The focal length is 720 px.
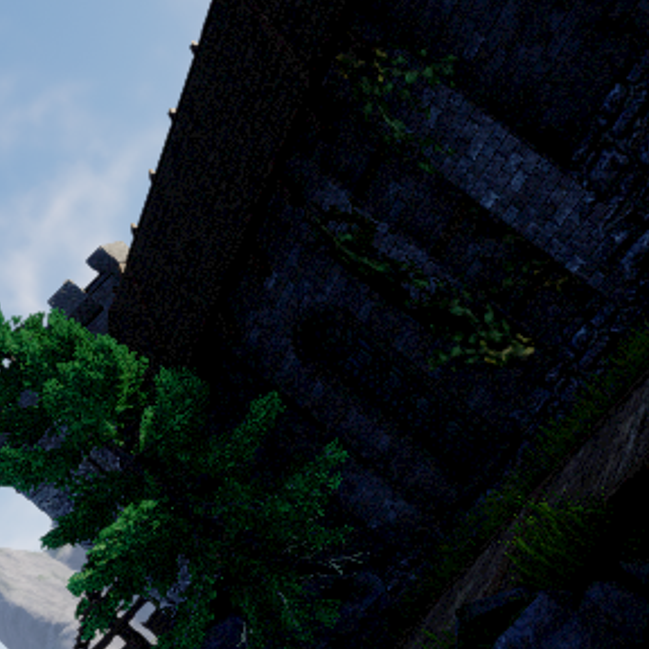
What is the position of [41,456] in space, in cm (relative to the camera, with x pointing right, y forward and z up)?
(-431, 1129, -211)

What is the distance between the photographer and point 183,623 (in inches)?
388

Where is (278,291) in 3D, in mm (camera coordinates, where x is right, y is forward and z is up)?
(-757, 12747, 449)

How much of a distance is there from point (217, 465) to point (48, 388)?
8.77 ft

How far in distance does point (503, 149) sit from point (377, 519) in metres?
6.65

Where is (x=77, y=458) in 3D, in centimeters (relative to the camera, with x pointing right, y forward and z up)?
(-390, 1163, -222)

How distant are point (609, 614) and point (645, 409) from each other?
8.73ft

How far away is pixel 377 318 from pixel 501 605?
293 inches

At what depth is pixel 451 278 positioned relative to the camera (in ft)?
35.8

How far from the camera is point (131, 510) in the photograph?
10.00 metres

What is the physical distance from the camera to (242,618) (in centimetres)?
1084

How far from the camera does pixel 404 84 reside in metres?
10.6

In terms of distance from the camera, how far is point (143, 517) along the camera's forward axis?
9.82 m

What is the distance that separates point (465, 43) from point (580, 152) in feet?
6.89

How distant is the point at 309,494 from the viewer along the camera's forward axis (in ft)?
32.2

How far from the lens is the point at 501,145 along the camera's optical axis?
1010 centimetres

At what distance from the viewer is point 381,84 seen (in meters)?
10.6
